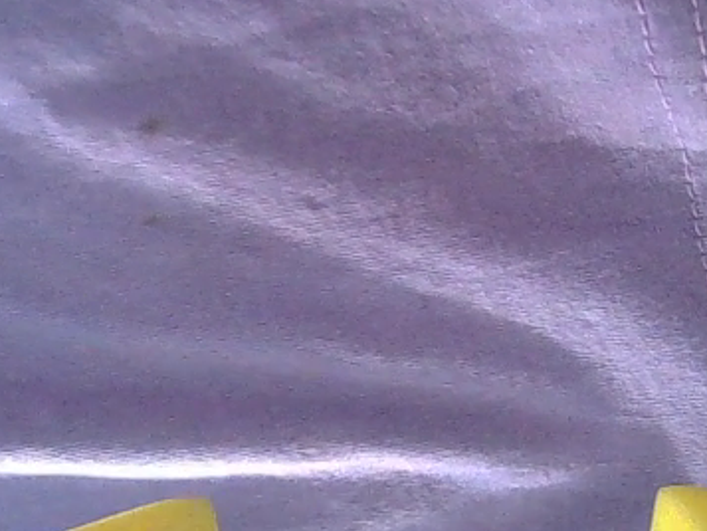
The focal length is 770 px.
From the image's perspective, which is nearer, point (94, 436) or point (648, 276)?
point (648, 276)

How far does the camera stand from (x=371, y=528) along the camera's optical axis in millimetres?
144

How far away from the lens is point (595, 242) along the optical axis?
0.12 m

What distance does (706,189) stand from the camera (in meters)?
0.11

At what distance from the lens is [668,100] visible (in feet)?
0.35

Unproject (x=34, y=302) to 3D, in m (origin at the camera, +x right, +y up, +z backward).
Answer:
(-0.055, -0.006, -0.138)

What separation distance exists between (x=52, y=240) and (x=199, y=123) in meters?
0.03

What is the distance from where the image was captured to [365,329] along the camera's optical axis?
0.13 m

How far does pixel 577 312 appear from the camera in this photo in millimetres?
121

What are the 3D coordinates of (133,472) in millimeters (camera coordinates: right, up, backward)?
(-40, -38, -148)

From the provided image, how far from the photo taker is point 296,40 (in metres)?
0.11

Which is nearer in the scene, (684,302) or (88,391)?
(684,302)

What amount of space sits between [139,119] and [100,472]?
2.70 inches

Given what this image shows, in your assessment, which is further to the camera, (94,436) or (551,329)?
(94,436)

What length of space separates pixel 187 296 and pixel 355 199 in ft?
0.11

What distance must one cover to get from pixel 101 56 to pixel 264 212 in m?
0.03

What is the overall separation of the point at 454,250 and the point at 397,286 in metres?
0.01

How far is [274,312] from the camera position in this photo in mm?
130

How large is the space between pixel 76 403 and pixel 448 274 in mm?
72

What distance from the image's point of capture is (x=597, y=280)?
0.12 meters

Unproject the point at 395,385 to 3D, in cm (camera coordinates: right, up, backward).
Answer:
(0.7, -2.0, -13.2)
